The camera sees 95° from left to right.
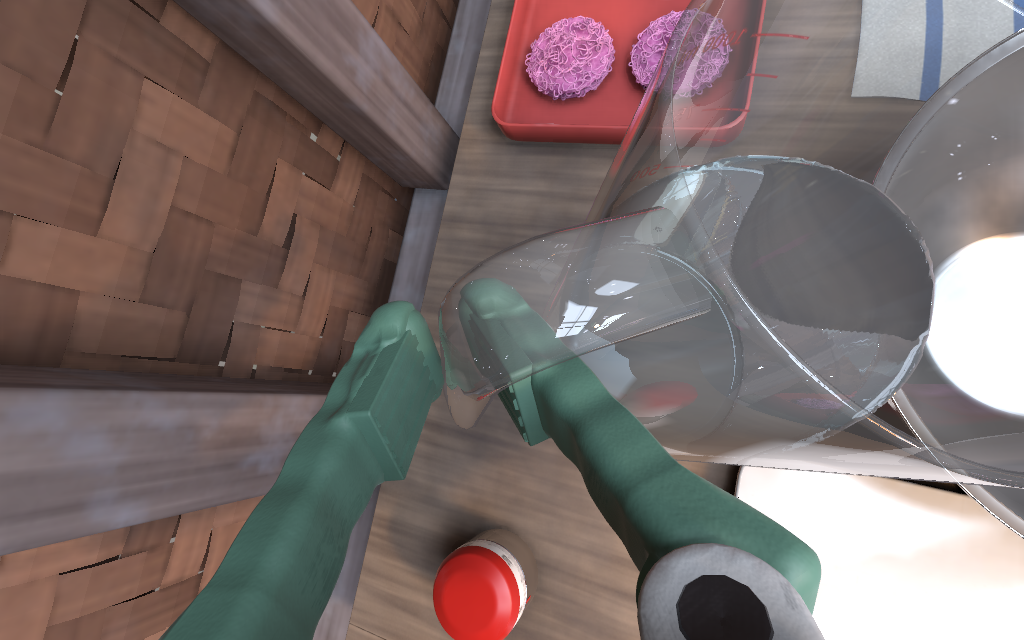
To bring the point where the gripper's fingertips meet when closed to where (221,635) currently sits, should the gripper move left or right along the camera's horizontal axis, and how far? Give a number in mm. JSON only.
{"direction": "left", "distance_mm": 22}

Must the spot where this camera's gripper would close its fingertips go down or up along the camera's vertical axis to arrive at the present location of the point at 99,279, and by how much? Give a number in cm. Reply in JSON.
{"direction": "up", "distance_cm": 2.7}

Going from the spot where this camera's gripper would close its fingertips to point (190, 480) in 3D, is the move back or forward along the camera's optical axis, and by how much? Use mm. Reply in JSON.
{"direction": "forward", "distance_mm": 131}

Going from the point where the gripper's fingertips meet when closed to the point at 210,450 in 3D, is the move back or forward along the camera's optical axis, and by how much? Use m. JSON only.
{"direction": "forward", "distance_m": 0.140}

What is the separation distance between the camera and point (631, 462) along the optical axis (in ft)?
0.240

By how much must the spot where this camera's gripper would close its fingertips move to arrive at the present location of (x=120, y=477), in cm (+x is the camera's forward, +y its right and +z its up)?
(9.6, -17.4, -7.3)

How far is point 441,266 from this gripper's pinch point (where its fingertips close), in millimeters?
298

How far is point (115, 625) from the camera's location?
305mm

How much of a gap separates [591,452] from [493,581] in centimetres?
27.2

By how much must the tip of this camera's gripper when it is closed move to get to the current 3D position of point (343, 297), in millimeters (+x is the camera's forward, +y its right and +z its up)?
(324, -146, 26)

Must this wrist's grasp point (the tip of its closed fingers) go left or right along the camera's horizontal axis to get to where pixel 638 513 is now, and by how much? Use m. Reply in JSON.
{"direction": "right", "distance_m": 0.035}

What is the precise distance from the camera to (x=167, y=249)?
0.297 metres

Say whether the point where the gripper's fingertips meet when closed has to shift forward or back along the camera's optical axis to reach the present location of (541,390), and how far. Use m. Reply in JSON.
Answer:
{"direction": "back", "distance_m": 0.040}

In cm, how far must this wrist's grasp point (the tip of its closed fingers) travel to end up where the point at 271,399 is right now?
23.1

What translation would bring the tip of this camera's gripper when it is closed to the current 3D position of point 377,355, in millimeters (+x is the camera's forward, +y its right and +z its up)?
(-22, -15, -5)

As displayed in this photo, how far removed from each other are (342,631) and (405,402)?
0.459 m

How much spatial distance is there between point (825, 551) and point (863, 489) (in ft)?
0.145

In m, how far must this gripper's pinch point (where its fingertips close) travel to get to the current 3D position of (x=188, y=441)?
0.214

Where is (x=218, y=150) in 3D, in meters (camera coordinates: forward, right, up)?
(0.319, -0.198, 0.114)

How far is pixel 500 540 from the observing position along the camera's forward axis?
1.119ft
